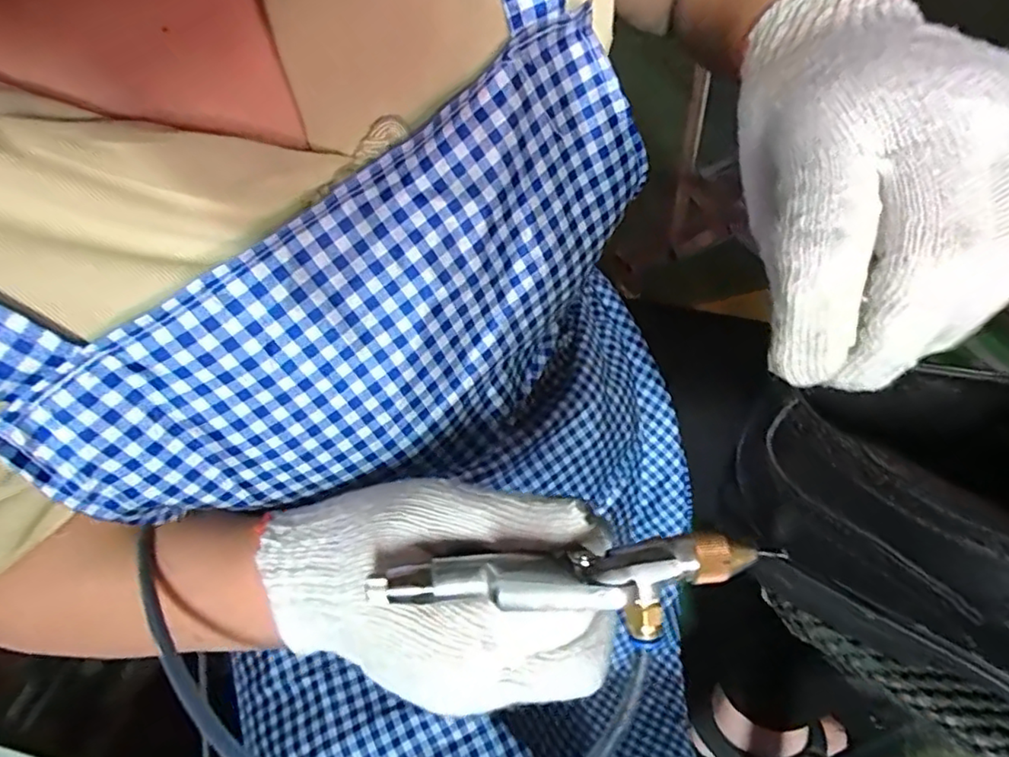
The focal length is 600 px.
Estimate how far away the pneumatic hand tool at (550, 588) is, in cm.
19.5
